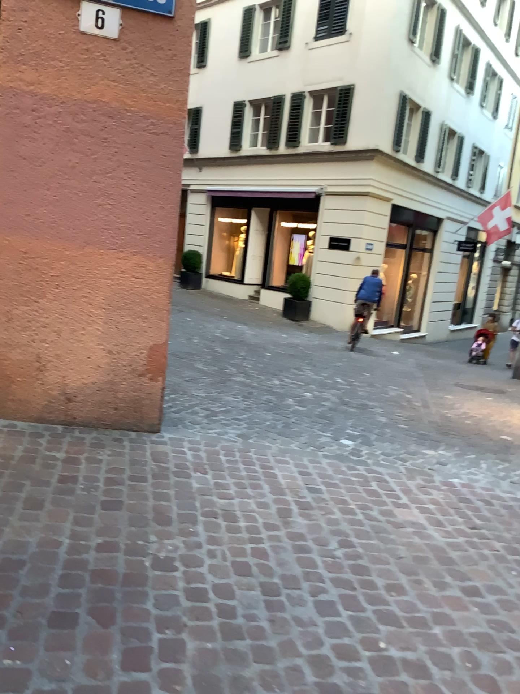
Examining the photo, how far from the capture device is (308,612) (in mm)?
2021

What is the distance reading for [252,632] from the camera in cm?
188

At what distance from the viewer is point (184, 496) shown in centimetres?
273

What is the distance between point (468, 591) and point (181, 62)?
294cm

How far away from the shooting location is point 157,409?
3.58 meters

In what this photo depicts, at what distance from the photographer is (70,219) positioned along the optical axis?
3.18 meters

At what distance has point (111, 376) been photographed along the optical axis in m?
3.40

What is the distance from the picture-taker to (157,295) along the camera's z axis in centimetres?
338

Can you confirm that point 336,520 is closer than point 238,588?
No

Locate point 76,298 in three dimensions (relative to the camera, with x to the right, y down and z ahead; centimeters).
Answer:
(-104, -23, 326)

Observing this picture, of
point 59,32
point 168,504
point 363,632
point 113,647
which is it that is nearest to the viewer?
point 113,647

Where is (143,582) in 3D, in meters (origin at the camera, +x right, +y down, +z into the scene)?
(-0.40, 0.85, 2.02)

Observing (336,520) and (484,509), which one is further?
(484,509)

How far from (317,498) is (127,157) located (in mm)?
2118

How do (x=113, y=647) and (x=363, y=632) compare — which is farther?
(x=363, y=632)

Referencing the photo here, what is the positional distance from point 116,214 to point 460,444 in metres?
3.02

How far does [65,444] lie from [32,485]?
0.51 metres

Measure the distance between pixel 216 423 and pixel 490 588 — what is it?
6.76ft

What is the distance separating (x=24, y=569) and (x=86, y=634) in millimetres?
392

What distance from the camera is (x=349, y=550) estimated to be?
250 centimetres

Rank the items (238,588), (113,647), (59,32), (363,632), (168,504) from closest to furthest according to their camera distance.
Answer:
(113,647), (363,632), (238,588), (168,504), (59,32)

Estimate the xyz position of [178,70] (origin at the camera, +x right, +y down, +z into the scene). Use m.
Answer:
(-0.44, -1.47, 3.15)

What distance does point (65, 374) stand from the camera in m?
3.32
